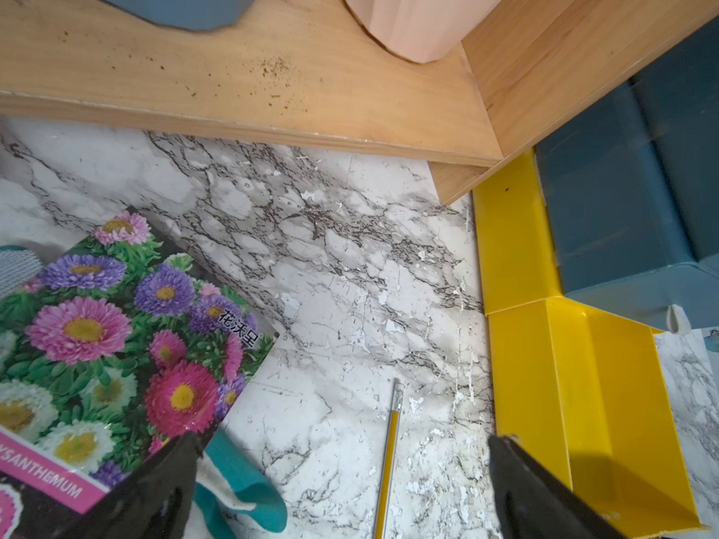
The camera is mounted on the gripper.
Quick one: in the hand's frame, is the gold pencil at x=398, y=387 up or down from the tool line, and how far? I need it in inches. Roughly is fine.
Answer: Move 4in down.
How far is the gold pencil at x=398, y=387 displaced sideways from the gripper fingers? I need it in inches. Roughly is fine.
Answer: Maybe 2in right.
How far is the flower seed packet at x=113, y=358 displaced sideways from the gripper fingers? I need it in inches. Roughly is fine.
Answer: Maybe 4in left.
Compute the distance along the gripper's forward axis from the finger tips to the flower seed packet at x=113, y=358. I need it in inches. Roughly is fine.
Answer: 2in forward.
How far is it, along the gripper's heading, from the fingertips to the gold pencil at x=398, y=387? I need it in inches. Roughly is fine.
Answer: The gold pencil at x=398, y=387 is 4in ahead.
